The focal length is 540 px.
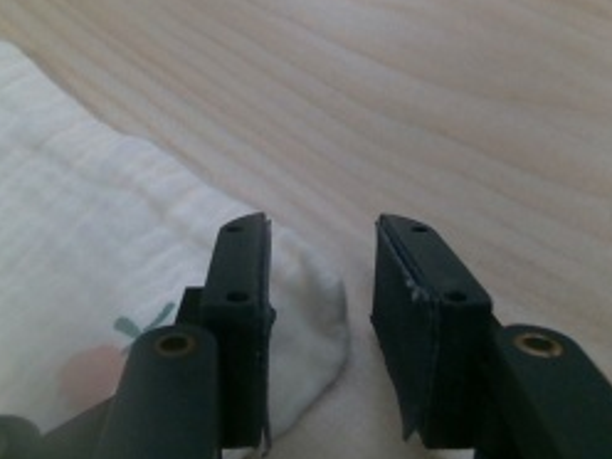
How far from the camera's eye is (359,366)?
4.34 inches

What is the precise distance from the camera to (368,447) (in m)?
0.10

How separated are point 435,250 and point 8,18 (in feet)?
0.51

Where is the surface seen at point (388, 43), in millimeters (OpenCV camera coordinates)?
(23, -52, 150)

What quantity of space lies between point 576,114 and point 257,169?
0.08 m

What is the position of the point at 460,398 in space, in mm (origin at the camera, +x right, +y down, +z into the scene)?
(21, 23, 74)

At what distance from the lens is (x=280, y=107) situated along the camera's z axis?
5.57 inches

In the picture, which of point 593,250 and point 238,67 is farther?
point 238,67

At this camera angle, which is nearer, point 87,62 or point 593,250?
point 593,250

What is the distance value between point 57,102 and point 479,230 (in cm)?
11.7

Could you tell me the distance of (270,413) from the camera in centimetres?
10.6

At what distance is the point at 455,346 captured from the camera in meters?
0.07

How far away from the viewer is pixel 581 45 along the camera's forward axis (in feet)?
0.48

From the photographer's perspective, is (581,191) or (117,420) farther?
(581,191)

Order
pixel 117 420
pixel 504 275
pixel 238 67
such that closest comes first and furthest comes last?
1. pixel 117 420
2. pixel 504 275
3. pixel 238 67

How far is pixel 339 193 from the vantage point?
0.13 metres

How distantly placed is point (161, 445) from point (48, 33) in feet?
0.49

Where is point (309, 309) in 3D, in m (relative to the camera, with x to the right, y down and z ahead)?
(0.000, 0.014, 0.096)

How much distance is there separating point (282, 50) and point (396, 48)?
3.1cm

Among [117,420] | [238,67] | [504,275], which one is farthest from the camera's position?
[238,67]

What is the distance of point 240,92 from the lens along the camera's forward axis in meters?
0.14

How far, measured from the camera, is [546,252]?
0.12 m

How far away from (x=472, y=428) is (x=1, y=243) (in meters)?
0.11
